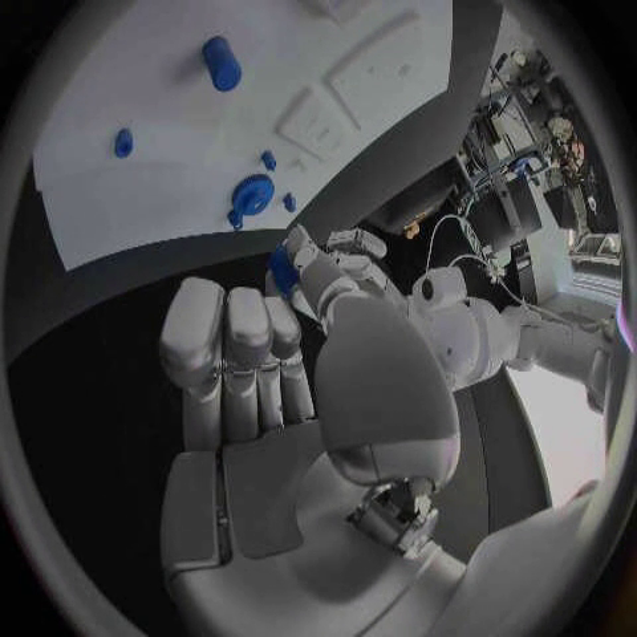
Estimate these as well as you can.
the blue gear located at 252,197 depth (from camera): 201 millimeters
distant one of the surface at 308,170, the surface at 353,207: The surface at 353,207
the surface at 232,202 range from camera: 201 millimeters
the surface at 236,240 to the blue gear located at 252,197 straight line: 132 millimeters
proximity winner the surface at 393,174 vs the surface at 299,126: The surface at 299,126
